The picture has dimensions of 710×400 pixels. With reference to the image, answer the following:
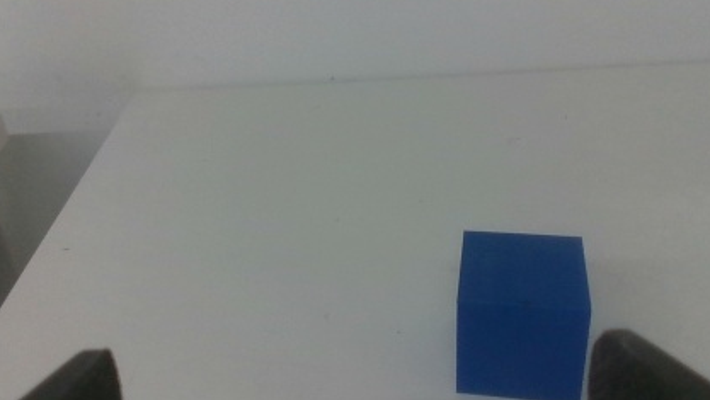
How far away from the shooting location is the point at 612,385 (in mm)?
110

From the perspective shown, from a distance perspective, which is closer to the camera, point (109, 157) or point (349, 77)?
point (109, 157)

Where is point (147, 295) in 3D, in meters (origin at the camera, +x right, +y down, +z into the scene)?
(-0.112, 0.051, 0.413)

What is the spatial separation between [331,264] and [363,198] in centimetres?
7.2

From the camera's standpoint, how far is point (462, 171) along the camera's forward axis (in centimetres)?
50.3

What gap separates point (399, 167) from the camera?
51.3 centimetres

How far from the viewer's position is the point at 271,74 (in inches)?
25.00

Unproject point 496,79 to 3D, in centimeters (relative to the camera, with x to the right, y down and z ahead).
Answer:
(11.4, -9.8, 62.8)

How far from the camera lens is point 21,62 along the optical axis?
63.6 centimetres

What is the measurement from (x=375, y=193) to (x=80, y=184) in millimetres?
206

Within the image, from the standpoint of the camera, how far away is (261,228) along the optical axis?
18.13 inches

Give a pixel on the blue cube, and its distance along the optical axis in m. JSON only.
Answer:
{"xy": [521, 315], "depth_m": 0.304}

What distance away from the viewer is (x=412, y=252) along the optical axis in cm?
42.9

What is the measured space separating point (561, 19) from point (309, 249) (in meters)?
0.300

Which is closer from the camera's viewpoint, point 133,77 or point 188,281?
point 188,281

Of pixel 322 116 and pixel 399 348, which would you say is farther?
pixel 322 116

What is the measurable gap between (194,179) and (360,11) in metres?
0.196

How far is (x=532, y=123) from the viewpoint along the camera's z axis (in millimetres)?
553
